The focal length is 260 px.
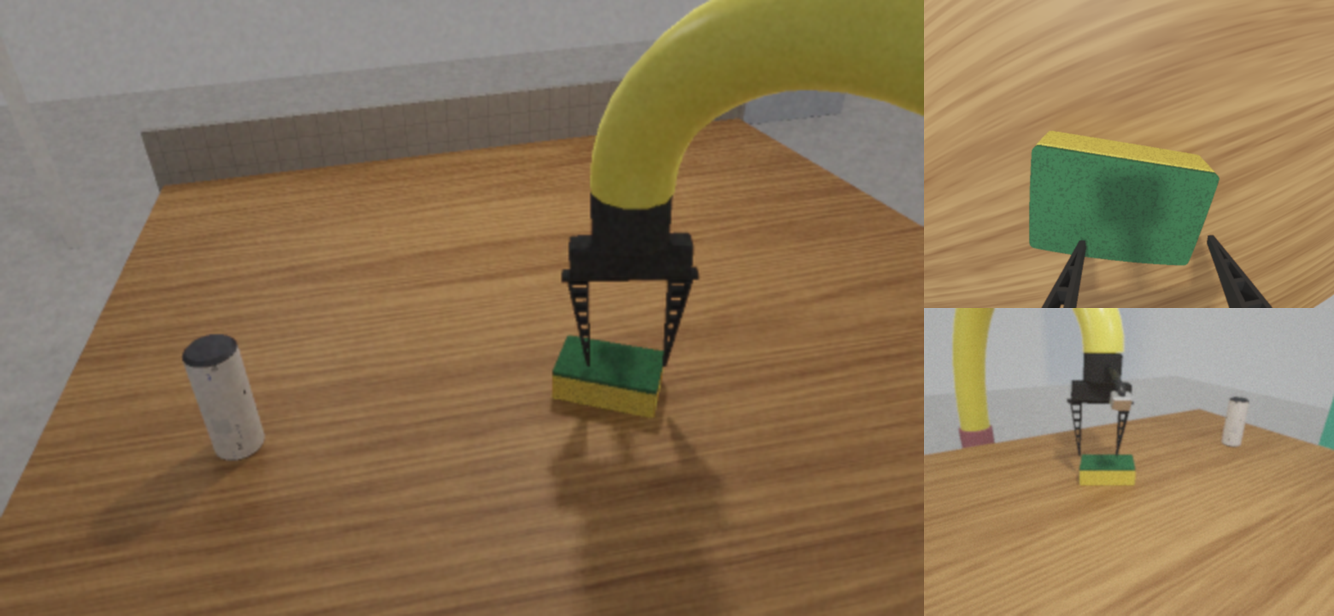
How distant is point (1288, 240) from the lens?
9.05 inches

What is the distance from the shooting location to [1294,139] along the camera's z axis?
19.3 cm

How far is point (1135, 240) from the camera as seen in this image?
6.46 inches

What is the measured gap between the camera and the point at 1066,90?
170mm

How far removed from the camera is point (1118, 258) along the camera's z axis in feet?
0.554

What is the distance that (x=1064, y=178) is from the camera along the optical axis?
5.79 inches

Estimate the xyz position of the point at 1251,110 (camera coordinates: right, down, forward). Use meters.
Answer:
(0.094, -0.034, 0.182)

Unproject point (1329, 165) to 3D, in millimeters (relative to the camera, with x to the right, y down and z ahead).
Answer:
(201, 12, 205)

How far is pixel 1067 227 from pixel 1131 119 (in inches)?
3.35

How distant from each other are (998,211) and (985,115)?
81 mm

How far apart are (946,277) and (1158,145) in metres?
0.276

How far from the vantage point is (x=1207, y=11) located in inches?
6.20

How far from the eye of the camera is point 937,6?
139mm

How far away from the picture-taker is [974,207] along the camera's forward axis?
0.194 m

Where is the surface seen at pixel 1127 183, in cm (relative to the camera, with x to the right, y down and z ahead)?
(-0.1, 1.7, 15.1)
